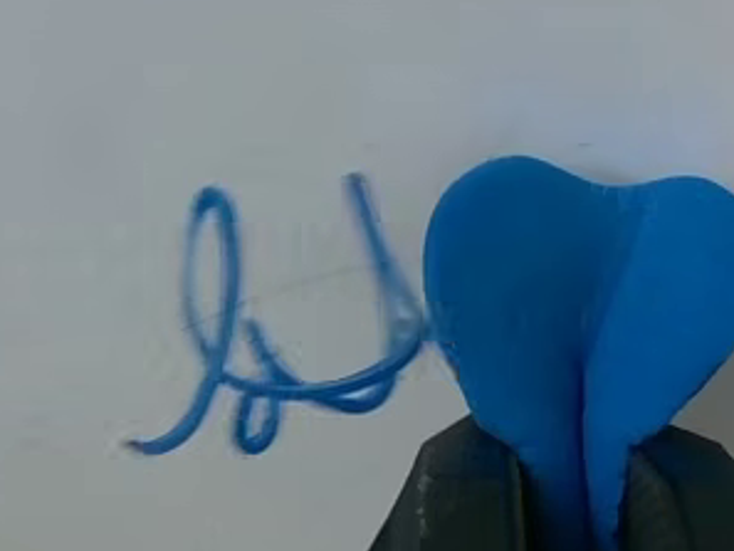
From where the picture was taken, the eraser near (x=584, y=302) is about 9 cm away.
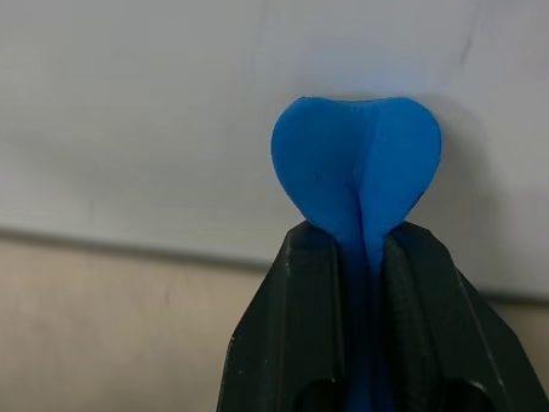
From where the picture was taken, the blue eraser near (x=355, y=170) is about 9 cm away.
